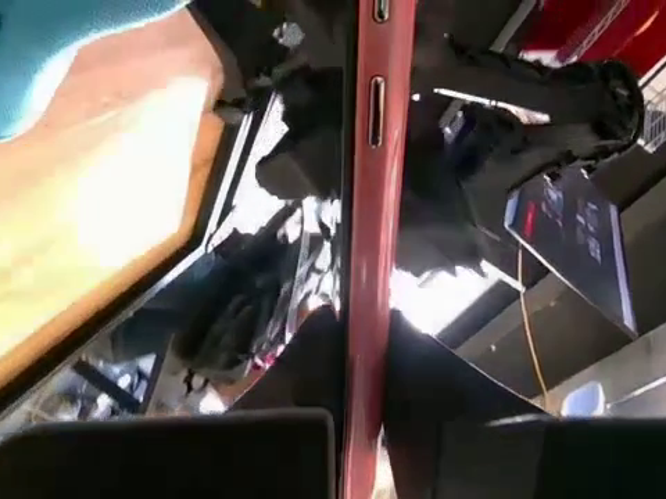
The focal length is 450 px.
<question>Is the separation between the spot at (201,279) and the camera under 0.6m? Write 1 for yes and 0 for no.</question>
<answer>0</answer>
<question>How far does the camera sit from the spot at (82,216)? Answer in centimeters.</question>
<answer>It's about 37.9cm away.</answer>
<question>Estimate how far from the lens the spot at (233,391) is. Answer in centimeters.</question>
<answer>About 142.0cm.</answer>
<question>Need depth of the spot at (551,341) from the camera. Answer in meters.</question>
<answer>I'd say 2.820m.</answer>
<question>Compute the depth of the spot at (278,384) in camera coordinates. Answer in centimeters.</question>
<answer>Somewhere near 6.7cm.</answer>
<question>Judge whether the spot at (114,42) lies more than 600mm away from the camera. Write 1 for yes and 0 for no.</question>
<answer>0</answer>
